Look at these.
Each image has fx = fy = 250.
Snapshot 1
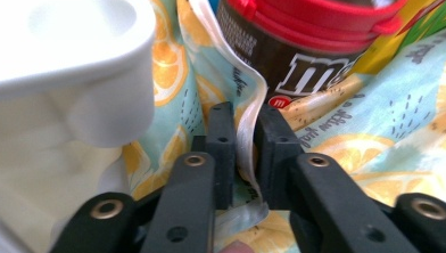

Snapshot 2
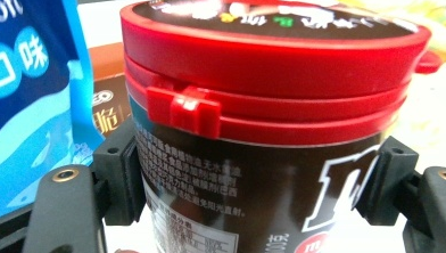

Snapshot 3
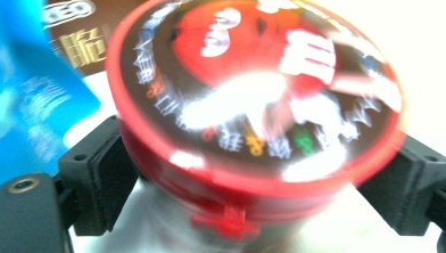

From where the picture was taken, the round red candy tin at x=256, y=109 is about 4.4cm away.
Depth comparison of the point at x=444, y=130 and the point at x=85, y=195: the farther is the point at x=444, y=130.
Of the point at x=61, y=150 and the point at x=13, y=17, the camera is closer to the point at x=13, y=17.
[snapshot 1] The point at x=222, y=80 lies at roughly 10.8cm from the camera.
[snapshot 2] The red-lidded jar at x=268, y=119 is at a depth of 4.4cm.
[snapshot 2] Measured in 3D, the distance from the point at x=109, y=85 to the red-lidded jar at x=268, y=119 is 14.7cm.
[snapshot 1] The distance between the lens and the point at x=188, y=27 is 10.5cm.
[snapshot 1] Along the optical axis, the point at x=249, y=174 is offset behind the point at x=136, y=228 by 3.2cm.
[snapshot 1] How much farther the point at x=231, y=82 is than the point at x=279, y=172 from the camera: 2.0cm.
